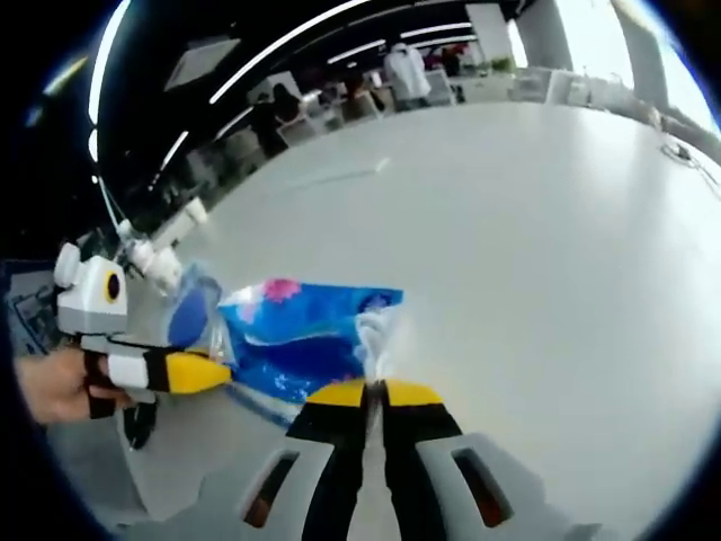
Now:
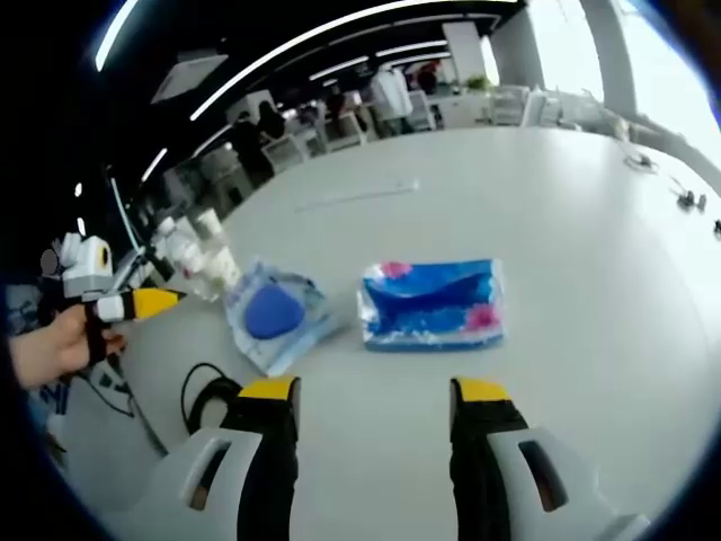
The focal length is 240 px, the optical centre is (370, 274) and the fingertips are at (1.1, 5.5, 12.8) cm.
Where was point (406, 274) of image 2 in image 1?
[287, 299]
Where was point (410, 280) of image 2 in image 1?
[287, 310]
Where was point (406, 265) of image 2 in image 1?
[295, 284]
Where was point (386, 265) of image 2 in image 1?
[271, 283]
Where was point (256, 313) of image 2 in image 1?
[179, 319]
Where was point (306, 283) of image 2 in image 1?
[218, 292]
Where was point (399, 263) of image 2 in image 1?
[288, 280]
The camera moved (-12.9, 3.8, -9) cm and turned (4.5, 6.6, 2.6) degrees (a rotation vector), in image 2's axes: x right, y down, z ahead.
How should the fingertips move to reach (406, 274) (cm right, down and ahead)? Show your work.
Match in image 1: (287, 299)
Lens distortion: small
Corrected for the turn = (287, 299) rotated by (-4.5, -6.6, -2.6) degrees = (255, 325)
Parallax in x = 255 - 406 = -151 px
Pixels from centre = 255 - 370 = -115 px
Depth = (focal length * move right - pixels from centre * move ahead) / parallax = (240 * (-12.9) - (-115) * (-9)) / (-151) = (-3096 - 1035) / (-151) = -4131 / (-151) = 27.4 cm
Right of the camera = (x - centre x) * depth / focal length = (406 - 370) * 27.4 / 240 = 4.1 cm
Down from the camera = (y - centre y) * depth / focal length = (274 - 274) * 27.4 / 240 = 0.0 cm
From the fingertips = (right, down, depth) - fingertips = (4.1, 0.0, 27.4) - (1.1, 5.5, 12.8) = (3.0, -5.5, 14.6) cm
Between the fingers? no
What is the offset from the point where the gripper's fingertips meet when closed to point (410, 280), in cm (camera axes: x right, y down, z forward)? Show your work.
Match in image 1: (287, 310)
Lens distortion: small
Corrected for the turn = (287, 310) rotated by (-4.5, -6.6, -2.6) degrees = (255, 336)
Parallax in x = 255 - 410 = -155 px
Pixels from centre = 255 - 370 = -115 px
Depth = (focal length * move right - pixels from centre * move ahead) / parallax = (240 * (-12.9) - (-115) * (-9)) / (-155) = (-3096 - 1035) / (-155) = -4131 / (-155) = 26.7 cm
Right of the camera = (x - centre x) * depth / focal length = (410 - 370) * 26.7 / 240 = 4.5 cm
Down from the camera = (y - centre y) * depth / focal length = (280 - 274) * 26.7 / 240 = 0.7 cm
From the fingertips = (right, down, depth) - fingertips = (4.5, 0.7, 26.7) - (1.1, 5.5, 12.8) = (3.4, -4.8, 13.9) cm
Between the fingers? no
